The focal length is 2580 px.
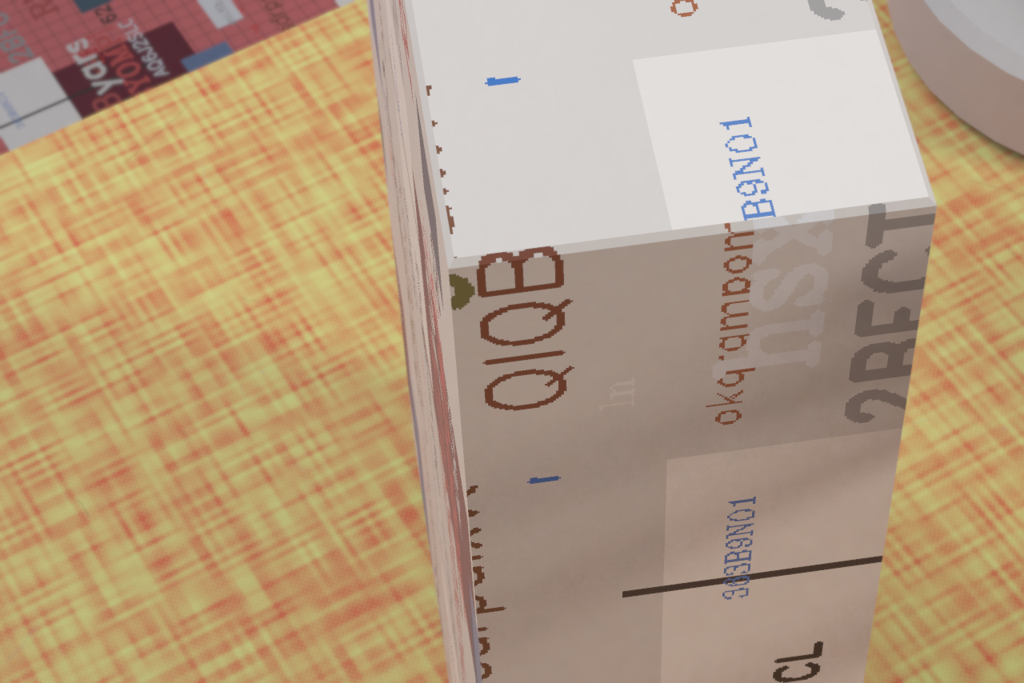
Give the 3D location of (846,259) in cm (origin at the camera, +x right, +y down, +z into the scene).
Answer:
(3.8, -0.9, 29.6)

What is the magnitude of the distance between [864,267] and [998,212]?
0.403m

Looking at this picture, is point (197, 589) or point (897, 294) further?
point (197, 589)

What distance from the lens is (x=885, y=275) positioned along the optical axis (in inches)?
11.77

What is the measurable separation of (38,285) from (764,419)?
39.9cm

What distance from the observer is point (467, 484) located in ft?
1.052

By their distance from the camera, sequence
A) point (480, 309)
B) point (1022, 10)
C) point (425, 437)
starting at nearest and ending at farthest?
point (480, 309)
point (425, 437)
point (1022, 10)

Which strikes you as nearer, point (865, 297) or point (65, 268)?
point (865, 297)

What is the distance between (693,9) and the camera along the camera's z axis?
0.309 m

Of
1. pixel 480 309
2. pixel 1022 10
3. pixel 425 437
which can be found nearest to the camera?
pixel 480 309

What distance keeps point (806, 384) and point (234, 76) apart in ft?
1.434

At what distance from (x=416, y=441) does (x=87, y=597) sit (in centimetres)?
8.9

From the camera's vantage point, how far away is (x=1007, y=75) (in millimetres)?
678

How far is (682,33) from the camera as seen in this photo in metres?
0.306

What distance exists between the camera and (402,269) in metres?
0.528

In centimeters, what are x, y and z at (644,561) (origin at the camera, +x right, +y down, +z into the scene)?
(1.8, 2.9, 34.1)

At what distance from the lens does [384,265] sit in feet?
2.246

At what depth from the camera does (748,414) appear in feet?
1.041

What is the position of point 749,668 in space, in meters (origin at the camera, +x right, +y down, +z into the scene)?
(0.034, 0.047, 0.367)

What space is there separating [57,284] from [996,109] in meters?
0.255

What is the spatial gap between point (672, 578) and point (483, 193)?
7.6cm

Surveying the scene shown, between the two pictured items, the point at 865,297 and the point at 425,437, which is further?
the point at 425,437

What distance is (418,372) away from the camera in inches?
19.87
